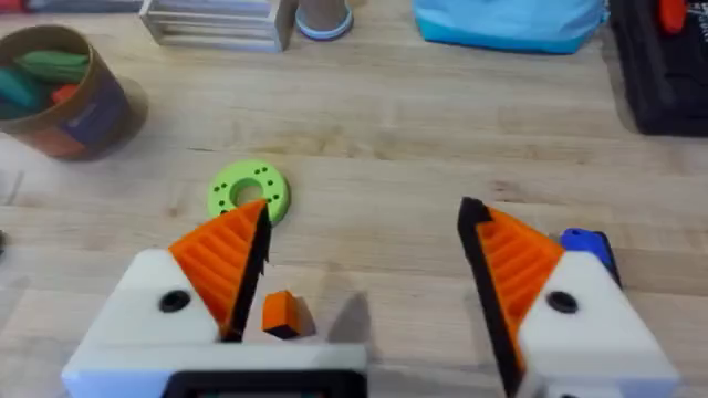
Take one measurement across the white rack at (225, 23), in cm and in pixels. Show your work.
Real size ~ 19.4 cm
Edges: (146, 25), (291, 25)
Size in the image = 291 - 146 = 145 px
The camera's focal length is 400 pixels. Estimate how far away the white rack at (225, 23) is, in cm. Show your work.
Depth = focal length * real size / size in the image = 400 * 19.4 / 145 = 53.5 cm
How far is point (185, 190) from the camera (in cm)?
47.5
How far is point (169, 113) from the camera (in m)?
0.523
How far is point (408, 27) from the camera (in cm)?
57.2
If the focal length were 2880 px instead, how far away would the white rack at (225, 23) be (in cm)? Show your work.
Depth = focal length * real size / size in the image = 2880 * 19.4 / 145 = 385.3 cm
